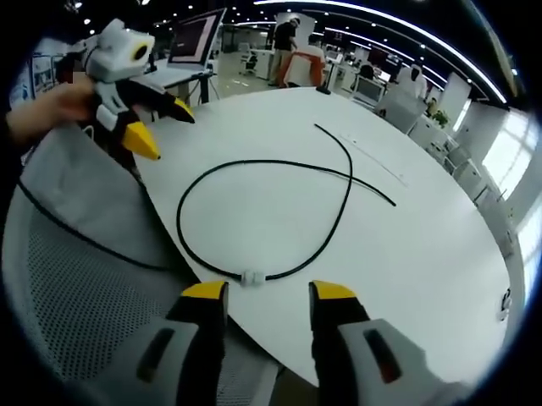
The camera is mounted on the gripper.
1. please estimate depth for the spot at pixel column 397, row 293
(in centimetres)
23.9 cm
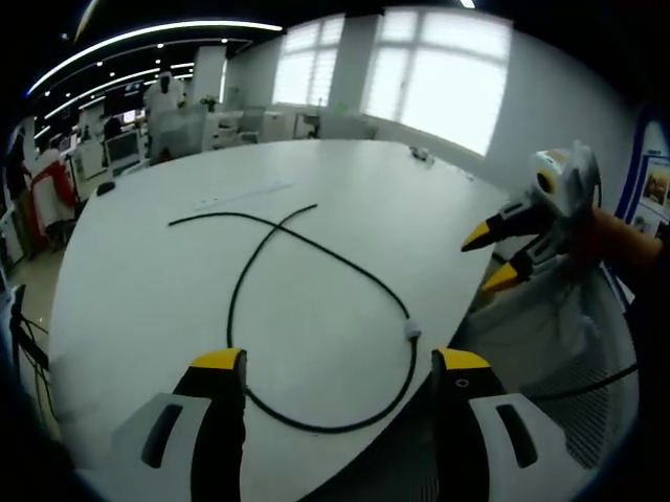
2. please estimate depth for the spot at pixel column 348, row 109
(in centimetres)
250.7 cm
